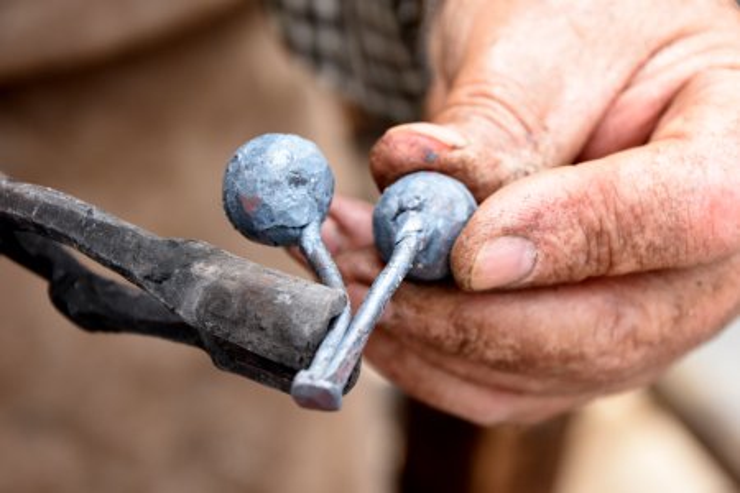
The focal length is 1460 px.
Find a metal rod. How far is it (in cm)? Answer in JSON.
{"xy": [359, 327], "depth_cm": 28.8}
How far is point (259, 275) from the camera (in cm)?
29.4
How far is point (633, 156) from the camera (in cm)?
34.4
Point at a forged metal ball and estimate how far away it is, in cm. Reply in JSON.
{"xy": [277, 188], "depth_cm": 32.3}
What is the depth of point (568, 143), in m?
0.379
